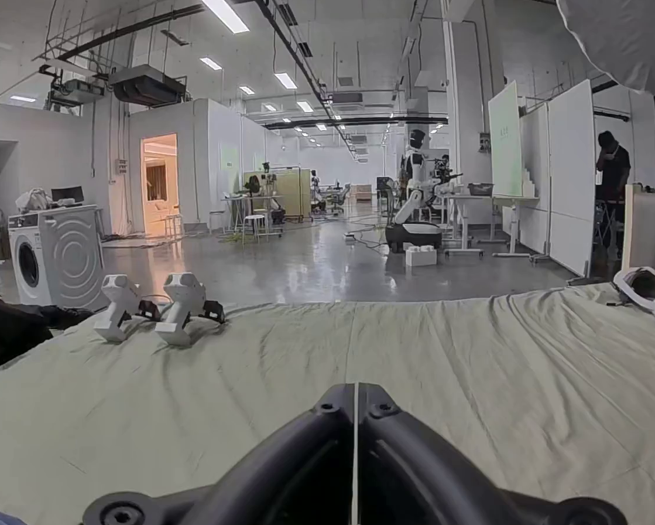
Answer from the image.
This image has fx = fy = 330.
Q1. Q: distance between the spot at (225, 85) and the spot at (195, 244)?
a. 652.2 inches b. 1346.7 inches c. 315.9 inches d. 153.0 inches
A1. d. 153.0 inches

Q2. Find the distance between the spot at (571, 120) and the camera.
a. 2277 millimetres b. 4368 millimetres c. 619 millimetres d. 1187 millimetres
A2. a. 2277 millimetres

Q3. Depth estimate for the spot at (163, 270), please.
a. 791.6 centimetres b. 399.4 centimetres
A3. b. 399.4 centimetres

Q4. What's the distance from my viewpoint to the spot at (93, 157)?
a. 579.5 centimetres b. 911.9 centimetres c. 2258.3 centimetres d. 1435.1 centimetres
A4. a. 579.5 centimetres

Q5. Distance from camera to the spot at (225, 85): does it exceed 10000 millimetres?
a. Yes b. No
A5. b. No

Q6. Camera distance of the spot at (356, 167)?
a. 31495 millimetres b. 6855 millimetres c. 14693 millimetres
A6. b. 6855 millimetres

